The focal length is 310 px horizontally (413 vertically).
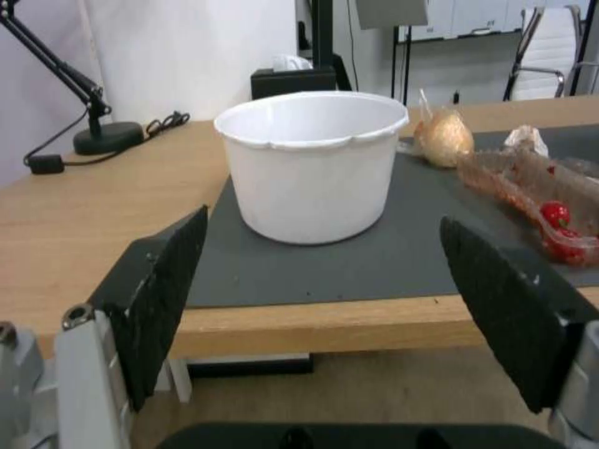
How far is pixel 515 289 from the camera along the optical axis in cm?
8.4

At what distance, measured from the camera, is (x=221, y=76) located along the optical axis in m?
0.823

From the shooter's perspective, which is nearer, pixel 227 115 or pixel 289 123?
pixel 227 115

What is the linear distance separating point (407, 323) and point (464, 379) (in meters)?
1.087

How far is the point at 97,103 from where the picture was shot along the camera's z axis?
0.676 m

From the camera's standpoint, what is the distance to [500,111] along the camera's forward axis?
0.733 meters

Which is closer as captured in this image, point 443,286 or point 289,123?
point 443,286

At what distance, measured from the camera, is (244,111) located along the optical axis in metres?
0.423

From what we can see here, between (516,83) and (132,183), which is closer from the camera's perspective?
(132,183)

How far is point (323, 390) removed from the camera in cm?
112.3

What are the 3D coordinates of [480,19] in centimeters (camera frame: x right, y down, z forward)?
(158.2, -134.2, 260.5)

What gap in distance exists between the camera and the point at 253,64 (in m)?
0.812

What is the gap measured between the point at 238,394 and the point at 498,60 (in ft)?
10.679

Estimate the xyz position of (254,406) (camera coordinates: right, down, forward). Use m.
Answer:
(-0.162, 0.495, 1.095)

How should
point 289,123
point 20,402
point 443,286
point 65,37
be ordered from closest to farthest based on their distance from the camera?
point 20,402
point 443,286
point 289,123
point 65,37

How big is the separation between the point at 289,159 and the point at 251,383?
1040 mm

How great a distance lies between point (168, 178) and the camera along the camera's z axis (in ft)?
1.702

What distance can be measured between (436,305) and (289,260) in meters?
0.140

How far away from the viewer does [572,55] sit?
7.351 feet

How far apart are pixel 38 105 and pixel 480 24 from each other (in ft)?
10.201

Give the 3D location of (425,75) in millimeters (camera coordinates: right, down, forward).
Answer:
(1231, -1094, 2932)

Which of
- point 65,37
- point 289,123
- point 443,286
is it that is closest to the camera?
point 443,286

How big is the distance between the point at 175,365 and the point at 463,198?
105.8cm
